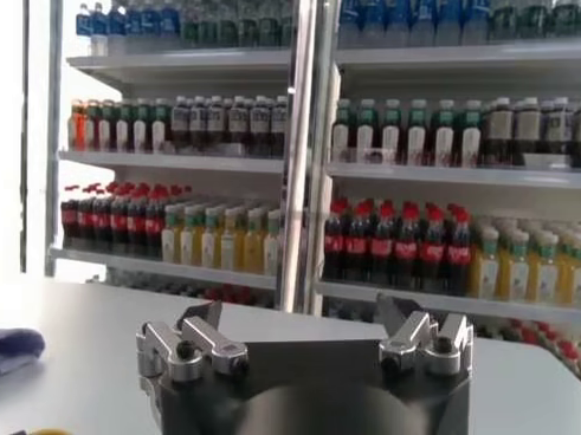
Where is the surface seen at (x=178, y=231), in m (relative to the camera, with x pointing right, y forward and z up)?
(-0.375, 1.308, -0.046)

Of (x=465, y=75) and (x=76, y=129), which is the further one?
(x=76, y=129)

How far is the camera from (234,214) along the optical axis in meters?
1.266

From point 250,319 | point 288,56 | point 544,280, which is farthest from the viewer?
point 288,56

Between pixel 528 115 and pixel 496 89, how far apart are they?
32.6cm

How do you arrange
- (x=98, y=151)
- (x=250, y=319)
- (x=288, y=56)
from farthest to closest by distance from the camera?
(x=98, y=151)
(x=288, y=56)
(x=250, y=319)

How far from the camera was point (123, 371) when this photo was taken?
17.70 inches

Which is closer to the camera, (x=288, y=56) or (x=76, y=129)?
(x=288, y=56)

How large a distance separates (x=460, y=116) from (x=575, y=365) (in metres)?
0.729

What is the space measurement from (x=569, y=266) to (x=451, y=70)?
0.642 meters

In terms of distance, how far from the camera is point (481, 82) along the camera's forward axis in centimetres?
129.7

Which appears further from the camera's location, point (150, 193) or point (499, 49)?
point (150, 193)

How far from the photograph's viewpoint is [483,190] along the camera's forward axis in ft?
4.494

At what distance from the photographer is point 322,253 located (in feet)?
3.939

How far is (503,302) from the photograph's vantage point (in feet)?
3.401

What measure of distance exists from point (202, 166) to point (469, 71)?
2.860 feet

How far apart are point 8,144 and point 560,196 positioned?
2782 mm

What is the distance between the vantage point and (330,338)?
59.7cm

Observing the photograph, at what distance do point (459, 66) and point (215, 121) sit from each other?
0.763m

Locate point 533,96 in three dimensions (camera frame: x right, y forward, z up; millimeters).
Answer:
(818, 1316, 408)

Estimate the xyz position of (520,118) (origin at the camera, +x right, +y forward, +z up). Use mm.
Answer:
(618, 1051, 265)

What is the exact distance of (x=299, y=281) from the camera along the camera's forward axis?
1116 mm

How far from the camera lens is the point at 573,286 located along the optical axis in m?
1.002
